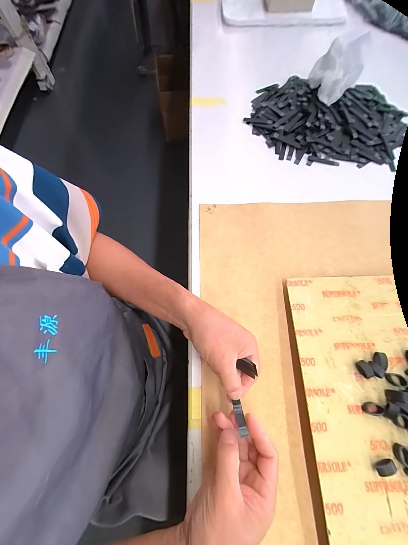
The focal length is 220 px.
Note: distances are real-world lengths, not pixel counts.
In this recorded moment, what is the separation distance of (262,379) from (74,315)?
0.241m

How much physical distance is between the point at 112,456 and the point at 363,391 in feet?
1.013

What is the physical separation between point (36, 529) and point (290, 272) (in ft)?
1.225

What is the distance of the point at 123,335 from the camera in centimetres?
30.0

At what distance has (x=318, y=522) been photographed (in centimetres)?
23.7

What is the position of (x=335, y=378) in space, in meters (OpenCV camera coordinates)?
(0.167, 0.135, 0.281)

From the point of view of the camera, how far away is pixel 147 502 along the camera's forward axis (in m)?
0.348

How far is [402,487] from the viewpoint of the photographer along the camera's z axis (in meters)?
0.244

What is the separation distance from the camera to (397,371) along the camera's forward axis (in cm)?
28.0

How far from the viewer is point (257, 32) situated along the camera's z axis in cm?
56.2

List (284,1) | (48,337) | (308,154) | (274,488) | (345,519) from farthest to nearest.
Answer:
(284,1) > (308,154) > (345,519) > (274,488) > (48,337)

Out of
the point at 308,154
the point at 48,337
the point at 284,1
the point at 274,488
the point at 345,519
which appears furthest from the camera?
the point at 284,1

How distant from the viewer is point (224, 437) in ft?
0.784

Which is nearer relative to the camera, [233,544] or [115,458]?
[233,544]

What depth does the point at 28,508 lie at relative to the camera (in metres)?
0.155

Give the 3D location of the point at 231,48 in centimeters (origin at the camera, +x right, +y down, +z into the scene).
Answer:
(7.4, -60.9, 60.2)

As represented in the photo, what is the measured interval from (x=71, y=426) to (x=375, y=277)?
1.354 feet

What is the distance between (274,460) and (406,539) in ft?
0.541

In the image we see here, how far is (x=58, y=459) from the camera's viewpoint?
0.589 ft

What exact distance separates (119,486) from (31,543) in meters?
0.260

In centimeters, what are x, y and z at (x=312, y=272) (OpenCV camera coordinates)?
(17.0, 0.0, 34.9)
